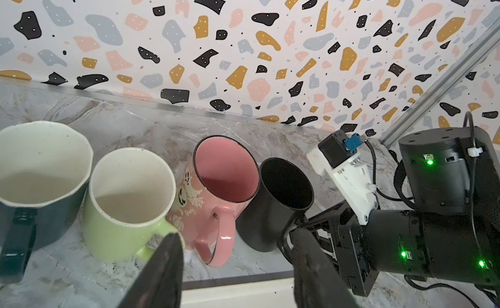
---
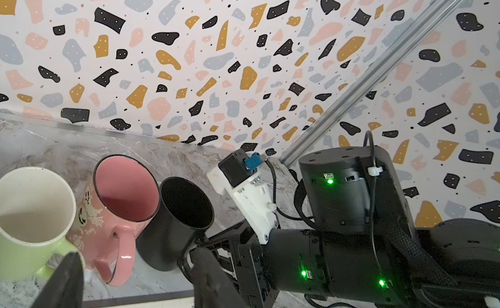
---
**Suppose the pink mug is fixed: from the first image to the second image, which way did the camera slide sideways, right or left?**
Right.

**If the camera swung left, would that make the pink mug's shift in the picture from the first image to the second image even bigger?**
No.

